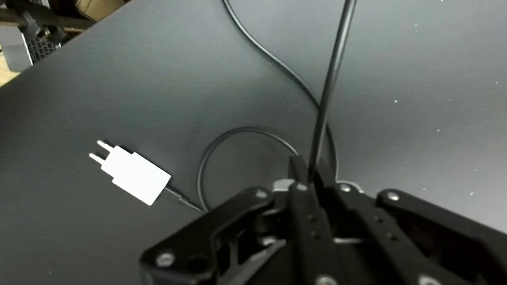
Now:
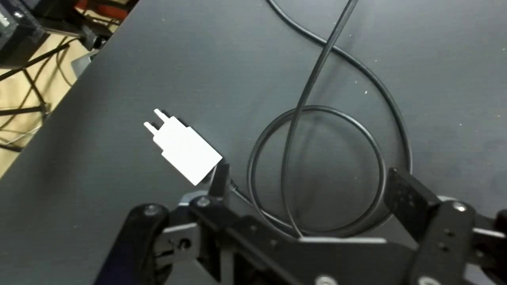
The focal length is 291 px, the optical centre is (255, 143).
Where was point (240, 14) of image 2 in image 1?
[200, 64]
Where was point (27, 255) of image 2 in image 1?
out of view
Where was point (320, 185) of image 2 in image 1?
hidden
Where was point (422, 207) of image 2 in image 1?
on the gripper
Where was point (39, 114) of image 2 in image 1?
out of view
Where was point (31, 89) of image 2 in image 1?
out of view
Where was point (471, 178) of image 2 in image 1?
hidden
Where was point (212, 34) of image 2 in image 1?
[170, 74]
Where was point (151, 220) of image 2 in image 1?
on the gripper
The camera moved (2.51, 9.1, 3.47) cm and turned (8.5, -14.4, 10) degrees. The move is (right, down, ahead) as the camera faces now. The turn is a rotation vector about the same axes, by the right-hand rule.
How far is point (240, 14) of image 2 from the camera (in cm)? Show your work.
In image 1: (200, 64)
Lens distortion: small
Corrected for the turn = (200, 64) rotated by (-8.5, 14.4, -10) degrees = (265, 114)
Shift in y = 114 - 14 = 100 px
Pixels from centre = 114 - 143 = -29 px
Depth = (focal length * move down - pixels from centre * move ahead) / shift = (291 * 9.1 - (-29) * 3.47) / 100 = (2648.1 - (-100.63)) / 100 = 2748.73 / 100 = 27.5 cm
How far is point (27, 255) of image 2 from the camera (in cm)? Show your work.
In image 1: out of view, so can't triangulate
Estimated depth ≈ 40.2 cm
